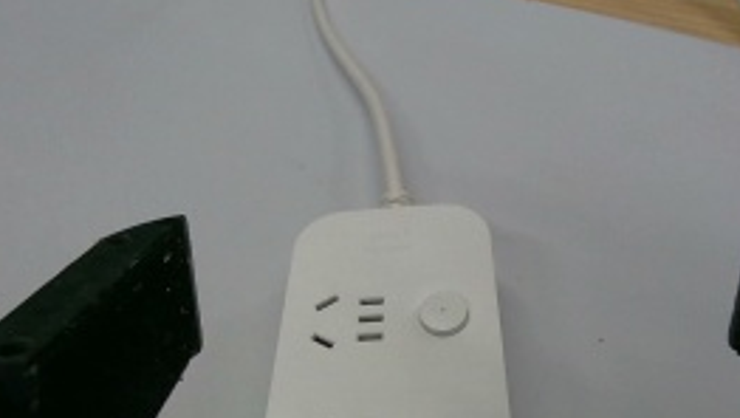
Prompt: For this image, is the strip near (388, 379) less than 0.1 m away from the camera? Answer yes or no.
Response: no

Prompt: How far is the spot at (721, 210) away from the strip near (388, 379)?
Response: That's roughly 0.150 m.

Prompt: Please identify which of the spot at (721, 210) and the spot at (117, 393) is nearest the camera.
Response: The spot at (117, 393), it seems.

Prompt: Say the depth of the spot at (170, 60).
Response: About 0.373 m.

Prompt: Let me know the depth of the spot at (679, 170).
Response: 0.243 m from the camera.

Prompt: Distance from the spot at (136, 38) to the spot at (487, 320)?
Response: It comes to 0.320 m.

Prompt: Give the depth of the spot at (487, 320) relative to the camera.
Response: Roughly 0.176 m from the viewpoint.

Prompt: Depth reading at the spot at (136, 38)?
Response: Estimated at 0.400 m.

